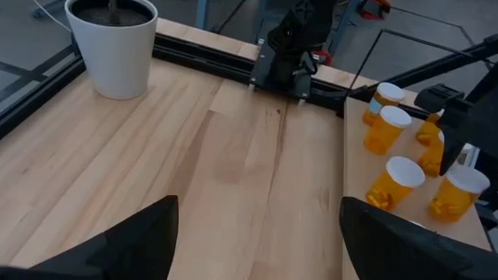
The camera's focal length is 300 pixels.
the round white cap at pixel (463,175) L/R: right
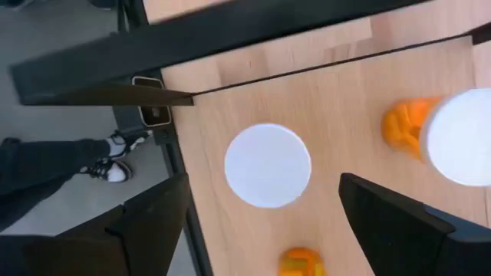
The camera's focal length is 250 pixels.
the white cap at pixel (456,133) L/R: right
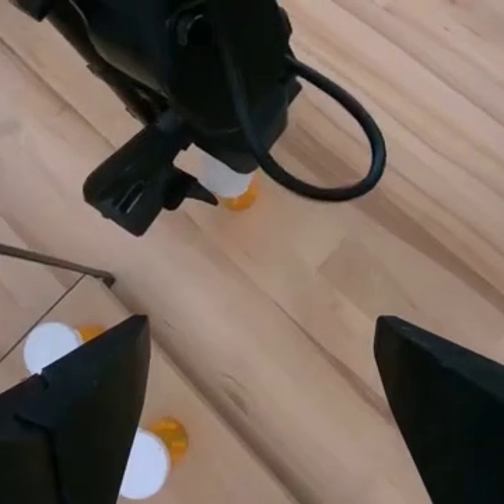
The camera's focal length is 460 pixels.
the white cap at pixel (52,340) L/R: left
